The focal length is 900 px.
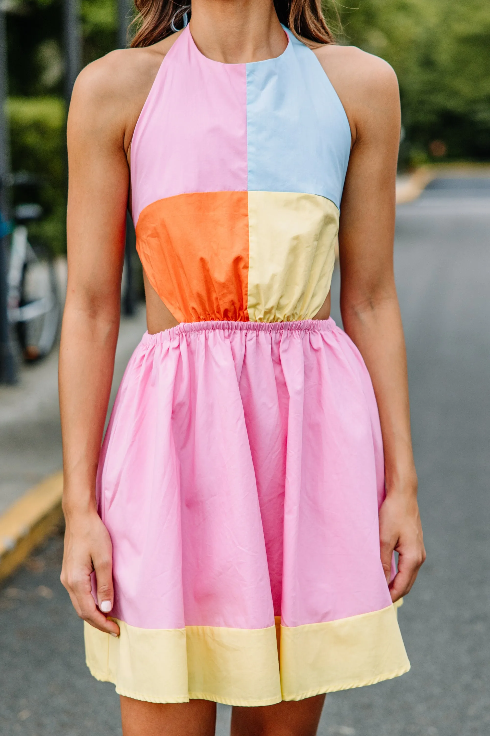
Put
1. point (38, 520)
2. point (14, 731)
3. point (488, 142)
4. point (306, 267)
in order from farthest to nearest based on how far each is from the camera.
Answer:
point (488, 142)
point (38, 520)
point (14, 731)
point (306, 267)

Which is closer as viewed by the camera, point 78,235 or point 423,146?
point 78,235

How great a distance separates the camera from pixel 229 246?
4.64ft

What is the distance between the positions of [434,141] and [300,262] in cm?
5915

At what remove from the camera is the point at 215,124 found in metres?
1.42

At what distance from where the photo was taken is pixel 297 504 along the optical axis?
145 cm

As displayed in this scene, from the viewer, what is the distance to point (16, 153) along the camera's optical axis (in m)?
13.7

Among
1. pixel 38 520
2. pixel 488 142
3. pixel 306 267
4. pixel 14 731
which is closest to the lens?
pixel 306 267

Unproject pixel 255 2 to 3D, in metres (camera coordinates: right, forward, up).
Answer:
(0.02, 1.48, 0.60)

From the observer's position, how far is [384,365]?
161 centimetres

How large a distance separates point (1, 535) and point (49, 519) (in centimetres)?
37

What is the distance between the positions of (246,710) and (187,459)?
0.51 m

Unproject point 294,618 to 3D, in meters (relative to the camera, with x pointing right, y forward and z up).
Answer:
(0.08, 1.44, -0.40)

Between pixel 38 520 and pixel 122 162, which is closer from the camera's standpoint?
pixel 122 162

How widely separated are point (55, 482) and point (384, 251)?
10.7 feet

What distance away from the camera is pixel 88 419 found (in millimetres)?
1469

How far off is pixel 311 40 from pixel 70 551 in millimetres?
967

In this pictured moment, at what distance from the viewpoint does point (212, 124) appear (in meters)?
1.41

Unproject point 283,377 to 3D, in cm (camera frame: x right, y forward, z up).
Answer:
(6, 148, -2)

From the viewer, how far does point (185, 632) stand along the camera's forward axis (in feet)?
4.66

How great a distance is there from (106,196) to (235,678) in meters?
0.79

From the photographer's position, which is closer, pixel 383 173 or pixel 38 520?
pixel 383 173

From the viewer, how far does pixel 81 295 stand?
1.49m
